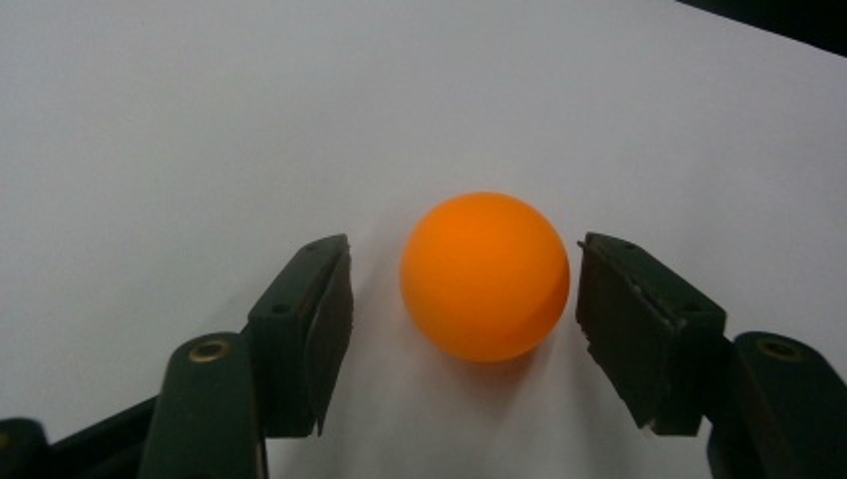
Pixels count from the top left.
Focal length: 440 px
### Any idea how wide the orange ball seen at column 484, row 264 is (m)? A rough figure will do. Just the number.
0.04

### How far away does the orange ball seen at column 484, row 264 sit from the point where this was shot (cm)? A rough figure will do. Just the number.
9

